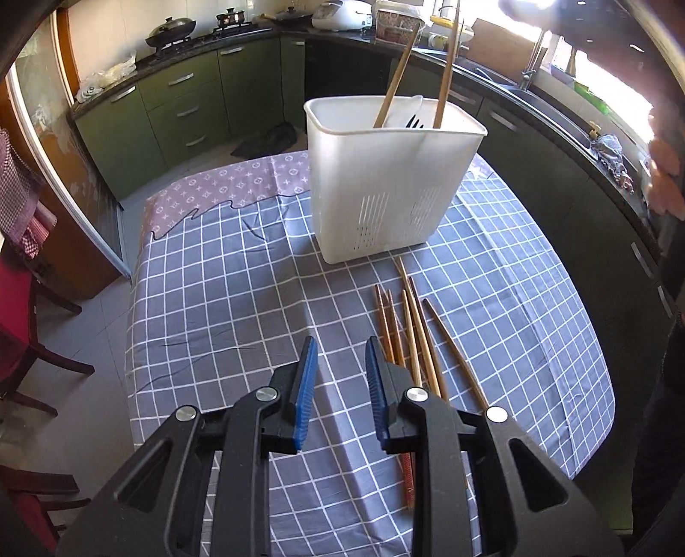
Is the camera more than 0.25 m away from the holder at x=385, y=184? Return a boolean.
false

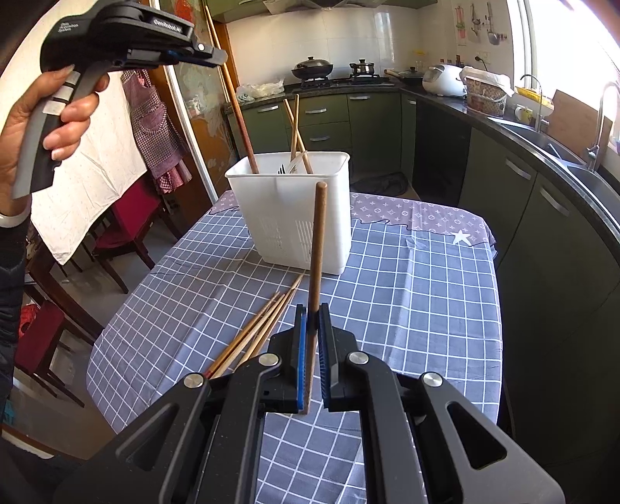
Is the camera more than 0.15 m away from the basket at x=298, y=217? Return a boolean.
true

